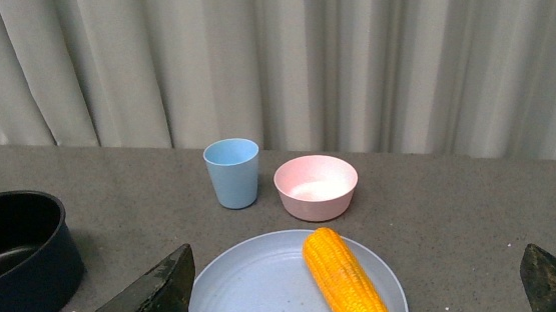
### In the approach direction, what's the distance between the fingertips and the corn (inches)? Roughly is fine.
Around 7 inches to go.

### How far left or right of the fingertips is the corn (inches)? Roughly is fine.
Should be 1 inch to the right.

